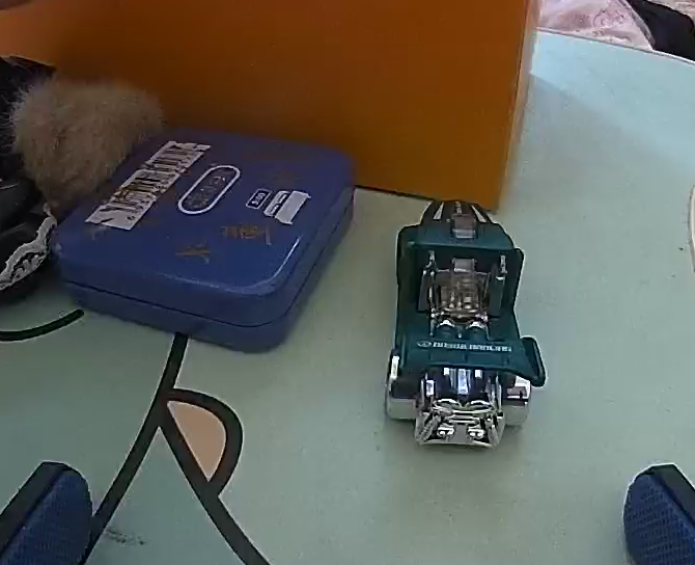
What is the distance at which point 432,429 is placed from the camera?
124 millimetres

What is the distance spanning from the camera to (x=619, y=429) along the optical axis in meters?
0.128

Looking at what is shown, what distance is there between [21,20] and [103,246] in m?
0.107

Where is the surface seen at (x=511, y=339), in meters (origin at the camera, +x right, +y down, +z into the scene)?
(0.034, 0.011, 0.129)

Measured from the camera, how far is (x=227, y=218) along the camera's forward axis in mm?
154

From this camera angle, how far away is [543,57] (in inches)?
11.36

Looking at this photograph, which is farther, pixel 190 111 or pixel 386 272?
pixel 190 111

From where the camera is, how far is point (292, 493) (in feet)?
0.392

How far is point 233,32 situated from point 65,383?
0.345 feet

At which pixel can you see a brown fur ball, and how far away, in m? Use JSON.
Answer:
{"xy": [84, 136], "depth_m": 0.163}

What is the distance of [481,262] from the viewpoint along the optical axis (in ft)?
0.452

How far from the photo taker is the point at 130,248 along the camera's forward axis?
0.148 metres

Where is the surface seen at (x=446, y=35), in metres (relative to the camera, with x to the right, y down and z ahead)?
(0.025, -0.063, 0.155)

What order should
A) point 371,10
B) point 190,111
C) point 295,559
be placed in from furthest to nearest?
point 190,111 > point 371,10 > point 295,559

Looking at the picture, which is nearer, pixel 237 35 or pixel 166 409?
pixel 166 409

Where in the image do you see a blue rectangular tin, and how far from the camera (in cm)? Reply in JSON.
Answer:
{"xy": [209, 240], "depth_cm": 14.9}

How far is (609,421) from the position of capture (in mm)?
130

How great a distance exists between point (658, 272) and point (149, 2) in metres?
0.166

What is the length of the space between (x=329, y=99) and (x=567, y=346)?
0.094 metres
